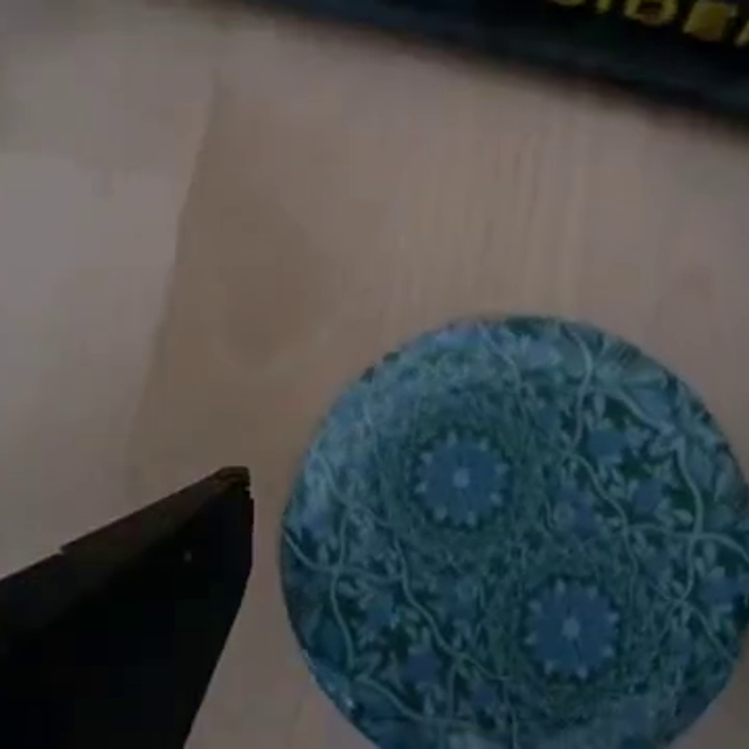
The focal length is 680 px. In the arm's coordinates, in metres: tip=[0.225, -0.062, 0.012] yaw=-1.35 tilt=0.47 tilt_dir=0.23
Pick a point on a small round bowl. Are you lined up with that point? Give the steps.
Small round bowl: pixel (517, 529)
Where the gripper would land: (507, 498)
Offset right in the picture ≈ -0.001 m
Offset up in the picture ≈ -0.004 m
Picture right, in the arm's axes = (cos(yaw), sin(yaw)) = (cos(-1.35), sin(-1.35)) = (0.219, -0.976)
Picture up, in the arm's axes = (-sin(yaw), cos(yaw)) = (0.976, 0.219)
Move = offset right × picture right + offset up × picture up = -0.001 × (0.219, -0.976) + (-0.004) × (0.976, 0.219) = (-0.004, 0.000) m
Goal = tip + move = (0.225, -0.062) + (-0.004, 0.000) = (0.221, -0.062) m
Distance to move = √((-0.004)² + 0.000²) = 0.004 m
Lined up (within 0.02 m)? 0.004 < 0.02, so yes
